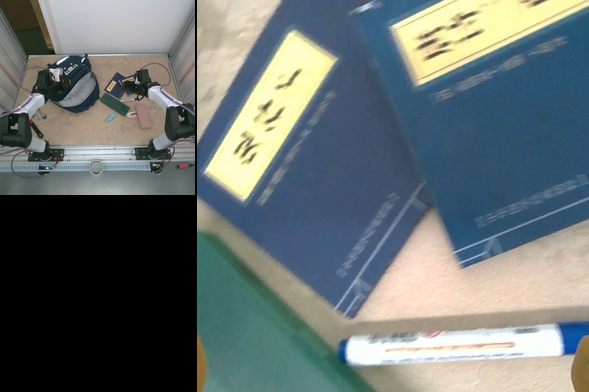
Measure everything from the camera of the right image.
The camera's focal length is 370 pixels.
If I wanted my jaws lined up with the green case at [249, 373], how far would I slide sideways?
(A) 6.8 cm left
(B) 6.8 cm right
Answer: A
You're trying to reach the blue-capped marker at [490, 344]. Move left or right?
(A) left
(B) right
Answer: B
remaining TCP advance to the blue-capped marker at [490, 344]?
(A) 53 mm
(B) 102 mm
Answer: A
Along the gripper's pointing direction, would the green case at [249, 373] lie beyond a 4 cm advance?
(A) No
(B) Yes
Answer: B
